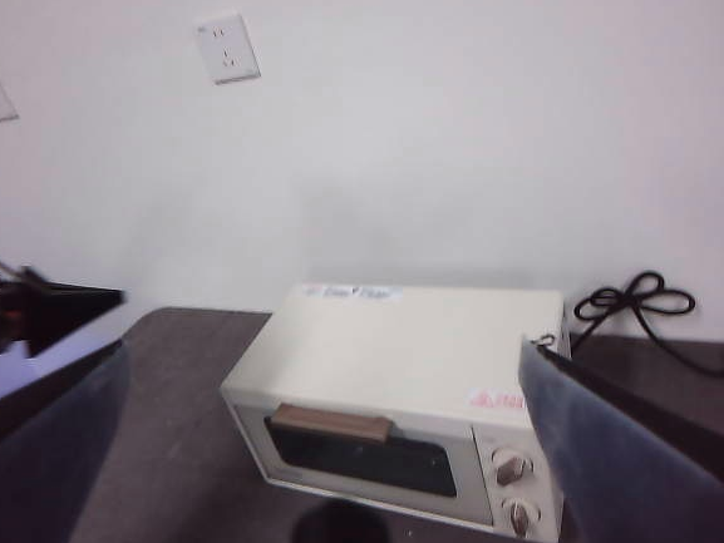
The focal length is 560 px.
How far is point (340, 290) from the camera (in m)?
0.767
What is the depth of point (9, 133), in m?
1.153
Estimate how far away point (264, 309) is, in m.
1.142
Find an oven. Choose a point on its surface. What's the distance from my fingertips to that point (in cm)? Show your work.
Where the fingertips would meet: at (332, 354), depth ≈ 13.4 cm
Oven: at (410, 347), depth ≈ 62.9 cm
Forward = object depth - fingertip depth = 62.9 - 13.4 = 49.5 cm
Right of the fingertips ≈ 8.7 cm
Down from the fingertips ≈ 8.8 cm
Total distance = sqrt(forward^2 + right^2 + down^2) = sqrt(49.5^2 + 8.7^2 + 8.8^2) = 51.0 cm
